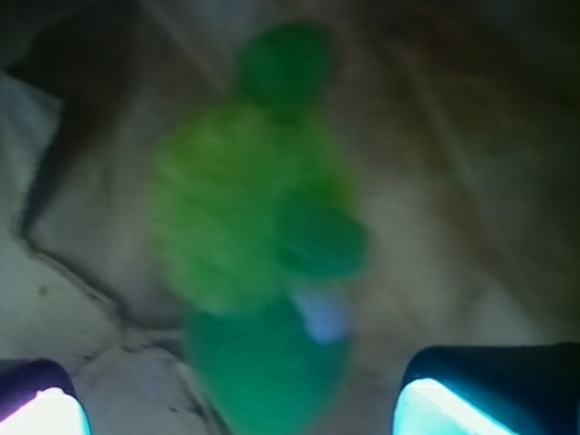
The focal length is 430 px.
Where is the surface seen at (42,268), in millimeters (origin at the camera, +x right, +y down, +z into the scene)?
(-56, 11, 89)

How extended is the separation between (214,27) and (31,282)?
71mm

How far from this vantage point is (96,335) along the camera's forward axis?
0.090 m

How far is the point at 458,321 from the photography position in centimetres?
10.7

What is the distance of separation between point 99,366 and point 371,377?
2.57 inches

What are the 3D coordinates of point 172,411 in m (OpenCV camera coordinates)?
(-0.026, 0.045, 0.092)

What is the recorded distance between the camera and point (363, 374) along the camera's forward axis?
0.105 m

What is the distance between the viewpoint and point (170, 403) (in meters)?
0.092

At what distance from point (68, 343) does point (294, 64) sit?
0.259ft

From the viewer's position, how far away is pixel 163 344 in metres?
0.094

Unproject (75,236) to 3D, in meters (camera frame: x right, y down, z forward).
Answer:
(-0.049, 0.004, 0.091)

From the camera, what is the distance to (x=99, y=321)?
9.1 centimetres

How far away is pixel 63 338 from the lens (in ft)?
0.289

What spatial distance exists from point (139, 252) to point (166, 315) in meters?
0.016

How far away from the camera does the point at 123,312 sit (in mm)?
92

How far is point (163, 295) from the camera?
9.5 centimetres
